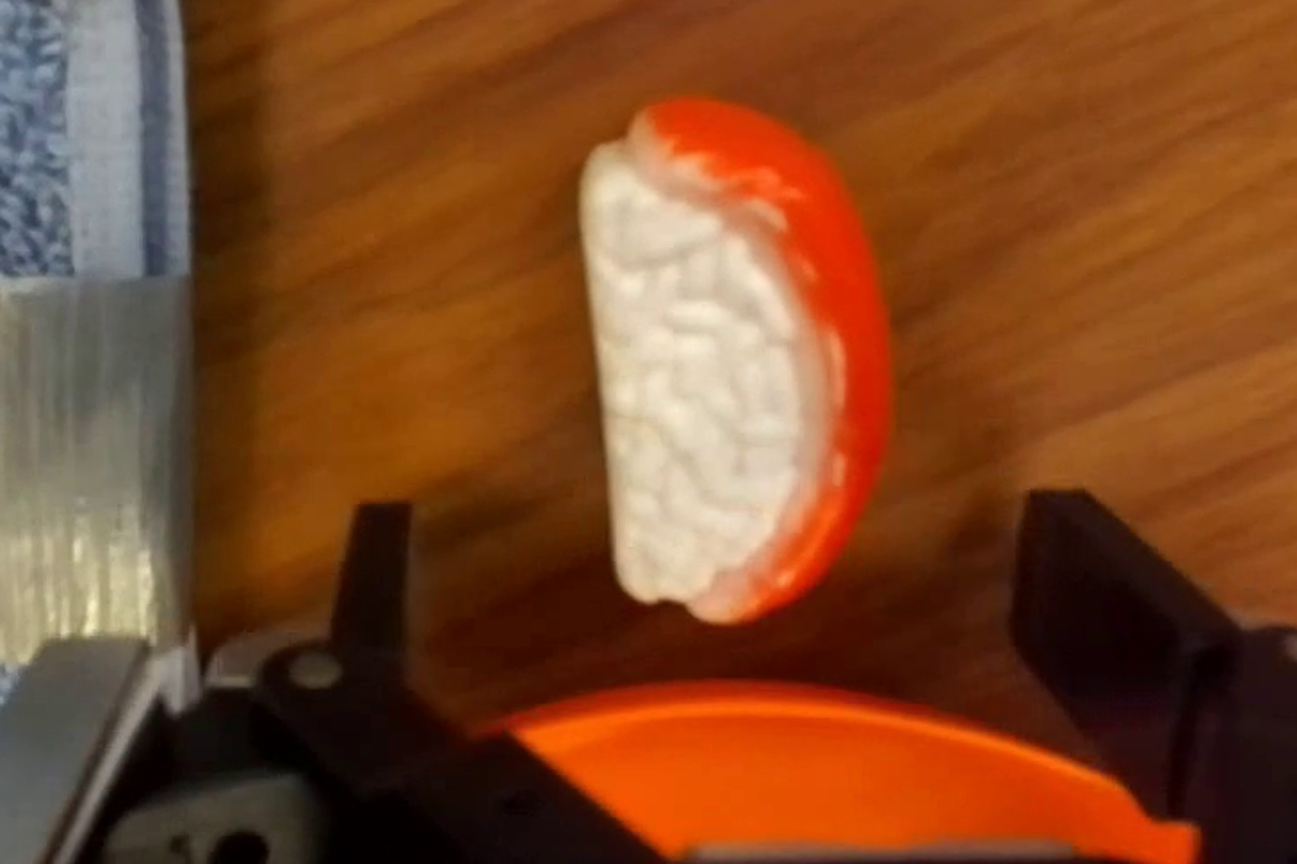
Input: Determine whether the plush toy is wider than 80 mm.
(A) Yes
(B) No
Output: (B)
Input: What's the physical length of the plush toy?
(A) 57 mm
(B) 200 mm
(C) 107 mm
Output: (A)
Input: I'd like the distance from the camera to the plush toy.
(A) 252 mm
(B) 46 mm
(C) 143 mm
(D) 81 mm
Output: (C)
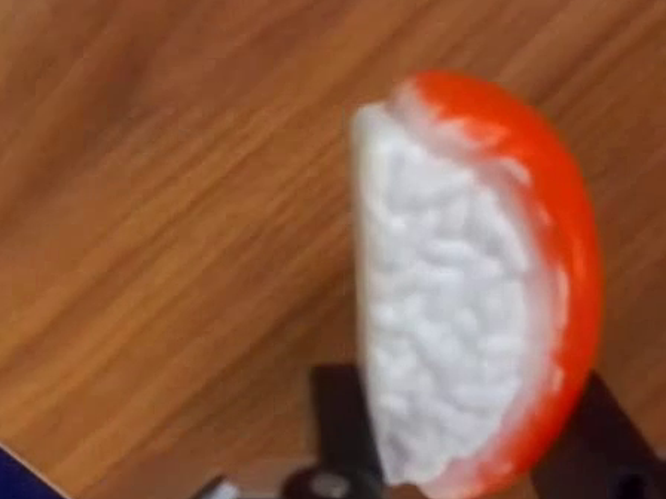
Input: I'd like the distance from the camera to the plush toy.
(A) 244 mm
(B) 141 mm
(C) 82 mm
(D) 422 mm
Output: (B)
